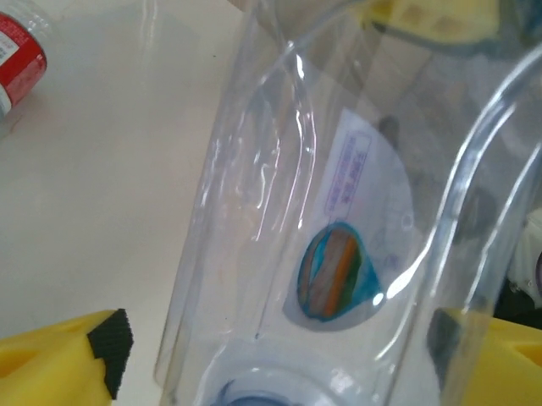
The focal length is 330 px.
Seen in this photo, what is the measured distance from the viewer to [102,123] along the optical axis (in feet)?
1.059

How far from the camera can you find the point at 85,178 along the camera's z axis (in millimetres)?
285

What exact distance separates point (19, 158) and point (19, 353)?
0.854 feet

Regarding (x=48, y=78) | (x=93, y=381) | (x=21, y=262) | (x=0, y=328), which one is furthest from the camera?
(x=48, y=78)

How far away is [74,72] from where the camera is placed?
1.132 ft

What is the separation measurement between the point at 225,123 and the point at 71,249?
0.214m

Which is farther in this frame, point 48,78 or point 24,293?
point 48,78

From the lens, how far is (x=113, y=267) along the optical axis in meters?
0.253

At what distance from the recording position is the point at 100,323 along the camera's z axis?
3.21 inches

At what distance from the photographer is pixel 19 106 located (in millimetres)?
297

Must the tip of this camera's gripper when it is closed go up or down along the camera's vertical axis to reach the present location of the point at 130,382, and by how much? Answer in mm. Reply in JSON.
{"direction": "down", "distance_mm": 84}

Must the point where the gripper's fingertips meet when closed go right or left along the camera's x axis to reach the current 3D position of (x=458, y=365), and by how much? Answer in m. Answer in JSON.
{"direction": "right", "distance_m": 0.044}

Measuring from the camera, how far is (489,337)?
0.238ft

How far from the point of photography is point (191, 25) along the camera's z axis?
47.9 cm

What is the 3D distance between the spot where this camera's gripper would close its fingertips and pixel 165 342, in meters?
0.178

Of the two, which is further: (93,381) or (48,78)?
(48,78)

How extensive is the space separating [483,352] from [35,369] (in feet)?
0.298

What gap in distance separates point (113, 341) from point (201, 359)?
17.3 centimetres

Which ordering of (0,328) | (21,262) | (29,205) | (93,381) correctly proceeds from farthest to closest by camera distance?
(29,205), (21,262), (0,328), (93,381)

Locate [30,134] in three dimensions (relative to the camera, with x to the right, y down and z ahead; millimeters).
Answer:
(-210, -59, 286)

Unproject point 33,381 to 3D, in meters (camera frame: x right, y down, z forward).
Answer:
(-0.044, 0.033, 0.060)

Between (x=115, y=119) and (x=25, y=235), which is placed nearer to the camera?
(x=25, y=235)

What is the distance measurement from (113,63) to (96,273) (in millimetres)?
252

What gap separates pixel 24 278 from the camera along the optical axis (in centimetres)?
22.6

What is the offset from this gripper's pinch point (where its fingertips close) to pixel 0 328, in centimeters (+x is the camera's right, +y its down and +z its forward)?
(-17.1, 4.4, 11.3)

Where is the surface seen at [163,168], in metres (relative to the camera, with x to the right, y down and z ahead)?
(-0.105, -0.033, 0.321)

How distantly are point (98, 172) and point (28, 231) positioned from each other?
0.240 ft
